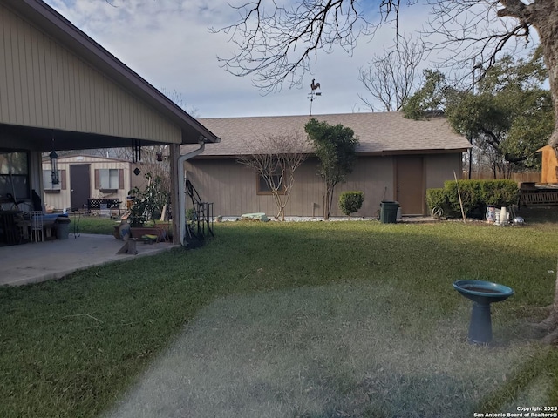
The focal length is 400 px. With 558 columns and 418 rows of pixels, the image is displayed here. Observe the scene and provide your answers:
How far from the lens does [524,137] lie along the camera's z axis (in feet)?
48.0

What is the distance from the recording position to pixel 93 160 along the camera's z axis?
60.3 ft

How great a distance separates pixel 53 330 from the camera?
3873 mm

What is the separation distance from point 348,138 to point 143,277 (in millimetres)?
8932

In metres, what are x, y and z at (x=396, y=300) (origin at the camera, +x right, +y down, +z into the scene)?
(1.36, 1.05, 4.68)

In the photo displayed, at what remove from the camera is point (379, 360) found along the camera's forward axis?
3.15m

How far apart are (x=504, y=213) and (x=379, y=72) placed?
53.8 feet

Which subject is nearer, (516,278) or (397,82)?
(516,278)

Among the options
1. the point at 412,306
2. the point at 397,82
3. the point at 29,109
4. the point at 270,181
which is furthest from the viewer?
the point at 397,82

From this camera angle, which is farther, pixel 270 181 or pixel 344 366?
pixel 270 181

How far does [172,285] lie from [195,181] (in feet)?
33.3

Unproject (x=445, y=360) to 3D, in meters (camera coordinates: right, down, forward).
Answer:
(1.30, 1.18, 3.14)

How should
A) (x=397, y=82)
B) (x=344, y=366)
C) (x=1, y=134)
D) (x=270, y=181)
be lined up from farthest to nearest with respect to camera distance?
(x=397, y=82)
(x=270, y=181)
(x=1, y=134)
(x=344, y=366)

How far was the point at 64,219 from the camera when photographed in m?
9.62

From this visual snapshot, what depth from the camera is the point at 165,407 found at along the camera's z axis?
258 cm

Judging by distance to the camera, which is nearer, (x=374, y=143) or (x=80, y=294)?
(x=80, y=294)

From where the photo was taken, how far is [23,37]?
5324mm

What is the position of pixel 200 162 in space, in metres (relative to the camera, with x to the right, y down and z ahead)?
(-2.95, -1.74, 15.14)

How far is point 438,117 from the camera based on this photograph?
1596 centimetres

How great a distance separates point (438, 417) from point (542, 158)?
17318mm

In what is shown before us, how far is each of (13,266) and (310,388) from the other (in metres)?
5.71

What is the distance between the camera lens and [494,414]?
2482 mm

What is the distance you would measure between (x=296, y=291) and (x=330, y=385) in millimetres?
2310
